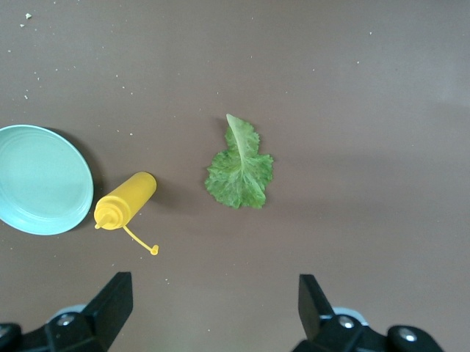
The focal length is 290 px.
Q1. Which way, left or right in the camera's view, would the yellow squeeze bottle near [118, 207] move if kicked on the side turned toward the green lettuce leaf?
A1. left

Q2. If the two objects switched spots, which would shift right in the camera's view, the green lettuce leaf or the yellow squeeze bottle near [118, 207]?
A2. the yellow squeeze bottle

